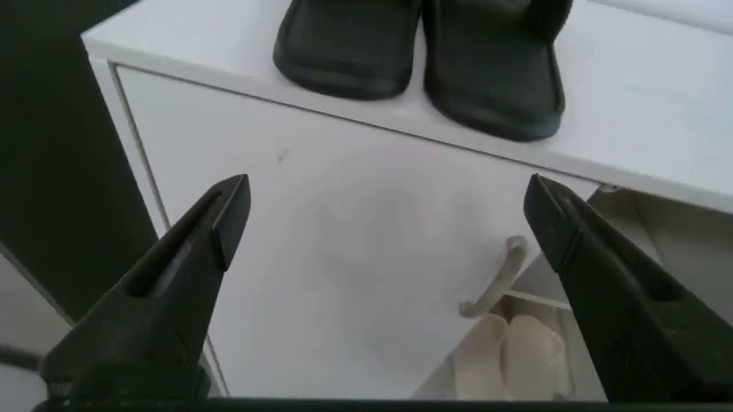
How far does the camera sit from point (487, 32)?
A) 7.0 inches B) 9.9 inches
B
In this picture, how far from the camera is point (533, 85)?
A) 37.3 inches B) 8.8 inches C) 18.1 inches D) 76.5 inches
B
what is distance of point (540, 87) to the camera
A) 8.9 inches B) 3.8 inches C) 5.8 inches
A
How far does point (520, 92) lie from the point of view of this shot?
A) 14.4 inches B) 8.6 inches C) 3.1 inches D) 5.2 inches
B
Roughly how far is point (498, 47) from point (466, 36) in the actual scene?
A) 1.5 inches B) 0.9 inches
B
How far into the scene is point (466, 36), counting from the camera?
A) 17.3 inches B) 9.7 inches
B
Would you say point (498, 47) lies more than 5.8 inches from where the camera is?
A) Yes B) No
A
